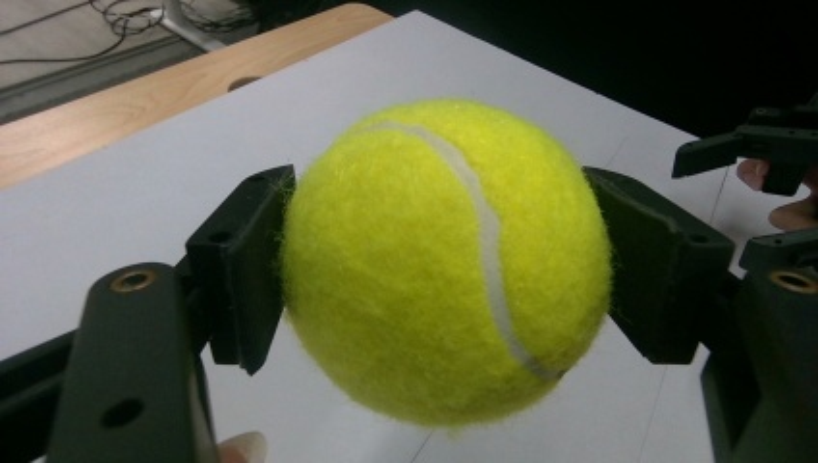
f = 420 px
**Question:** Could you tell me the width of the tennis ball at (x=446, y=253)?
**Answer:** It measures about 67 mm.

